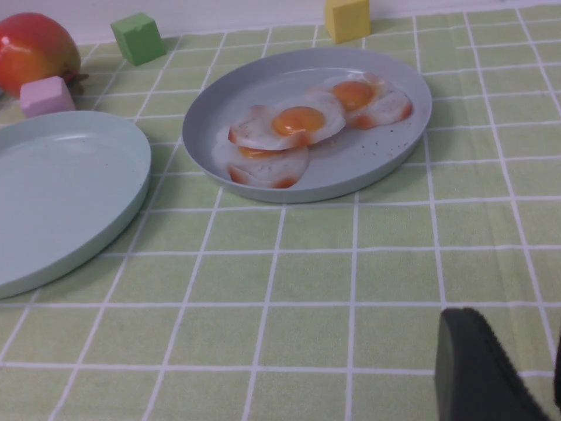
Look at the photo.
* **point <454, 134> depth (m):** 0.377
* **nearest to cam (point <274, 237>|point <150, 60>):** point <274, 237>
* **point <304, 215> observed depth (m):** 0.340
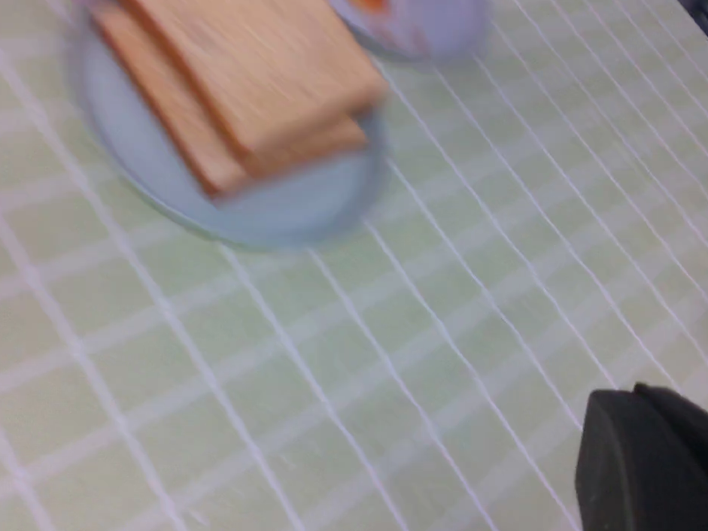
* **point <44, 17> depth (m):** 0.403
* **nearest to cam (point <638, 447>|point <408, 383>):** point <638, 447>
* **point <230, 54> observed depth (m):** 0.386
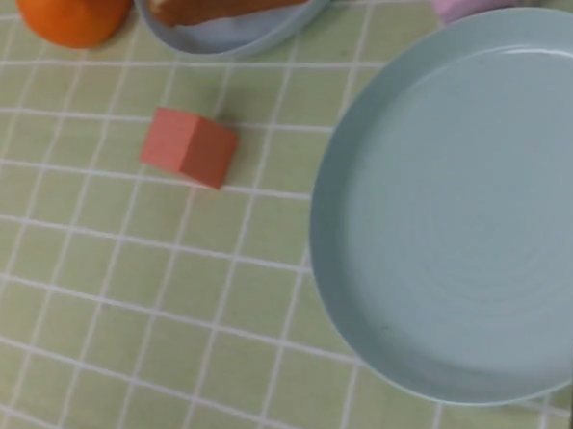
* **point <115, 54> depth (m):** 0.621
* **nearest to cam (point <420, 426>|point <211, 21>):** point <420, 426>
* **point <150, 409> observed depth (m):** 0.495
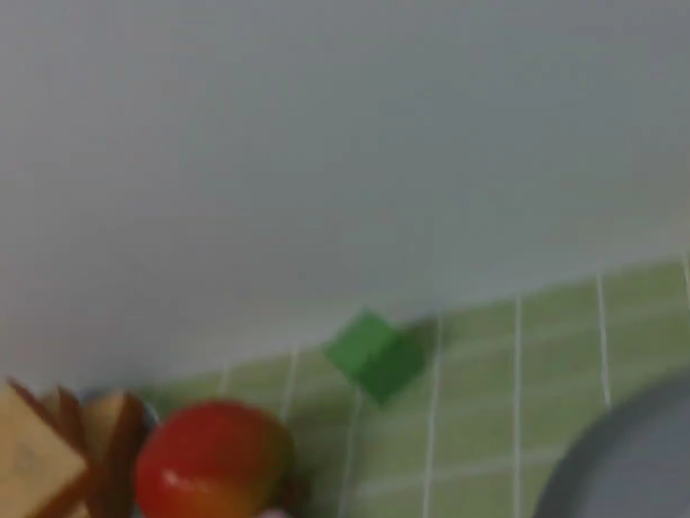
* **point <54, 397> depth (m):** 0.637
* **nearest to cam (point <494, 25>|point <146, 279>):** point <494, 25>
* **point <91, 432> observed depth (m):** 0.624
